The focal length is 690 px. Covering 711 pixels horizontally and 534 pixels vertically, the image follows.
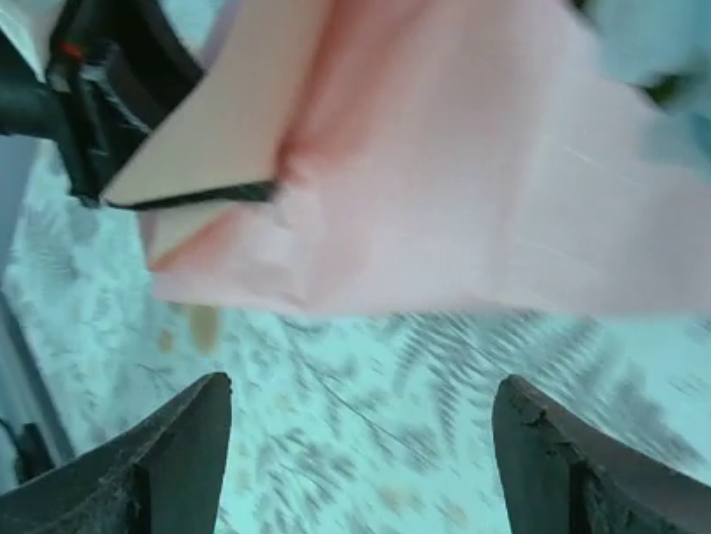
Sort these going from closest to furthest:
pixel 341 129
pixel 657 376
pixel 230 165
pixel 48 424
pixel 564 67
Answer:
pixel 564 67, pixel 657 376, pixel 341 129, pixel 230 165, pixel 48 424

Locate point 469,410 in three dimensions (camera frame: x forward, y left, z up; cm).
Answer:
(30.3, -5.1, -6.4)

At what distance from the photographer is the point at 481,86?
246mm

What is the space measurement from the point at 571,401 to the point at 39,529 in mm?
232

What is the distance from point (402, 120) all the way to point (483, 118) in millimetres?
42

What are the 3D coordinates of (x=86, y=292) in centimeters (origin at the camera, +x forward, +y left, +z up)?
(60.5, 23.5, -2.3)

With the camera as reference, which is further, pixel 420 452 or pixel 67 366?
pixel 67 366

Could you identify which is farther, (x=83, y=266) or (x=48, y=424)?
(x=48, y=424)

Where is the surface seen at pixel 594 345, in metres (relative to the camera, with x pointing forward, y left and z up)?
(0.262, -0.092, -0.030)

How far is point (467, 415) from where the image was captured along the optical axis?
0.304m

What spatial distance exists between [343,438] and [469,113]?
7.44 inches

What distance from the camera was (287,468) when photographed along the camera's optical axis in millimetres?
396

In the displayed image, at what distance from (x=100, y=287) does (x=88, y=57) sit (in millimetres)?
322

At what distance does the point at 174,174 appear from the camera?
1.125 ft

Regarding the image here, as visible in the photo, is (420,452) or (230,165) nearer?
(420,452)

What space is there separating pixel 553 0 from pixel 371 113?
0.100m

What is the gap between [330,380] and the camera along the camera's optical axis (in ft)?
1.215

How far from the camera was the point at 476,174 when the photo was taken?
0.837 feet

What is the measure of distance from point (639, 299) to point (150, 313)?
1.253 feet

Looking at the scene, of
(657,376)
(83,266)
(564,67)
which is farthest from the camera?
(83,266)

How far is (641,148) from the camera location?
205 mm

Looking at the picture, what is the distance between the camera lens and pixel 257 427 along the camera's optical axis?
16.49 inches

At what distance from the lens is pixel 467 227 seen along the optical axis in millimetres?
261
